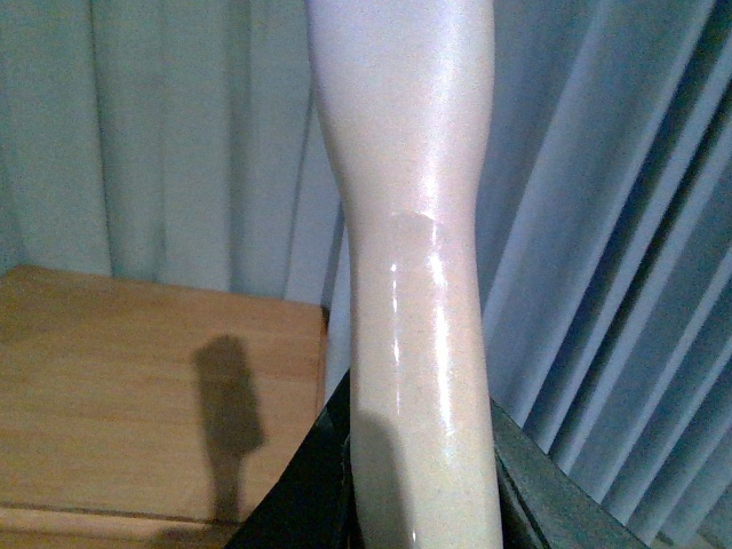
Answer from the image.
Q1. Between the hand brush seen at (x=412, y=205) and the table seen at (x=127, y=388), what's the distance?
A1. They're about 0.573 m apart.

Q2. Taking depth into account, what's the distance between the point at (x=527, y=293) and the point at (x=598, y=363)?
A2. I get 0.200 m.

Q3. Between the point at (x=722, y=336) and the point at (x=597, y=25), what's the distance?
A3. Looks like 0.562 m.

Q4. Of the hand brush seen at (x=412, y=205) and the point at (x=703, y=143), which is a longer way from the camera?
A4. The point at (x=703, y=143), by depth.

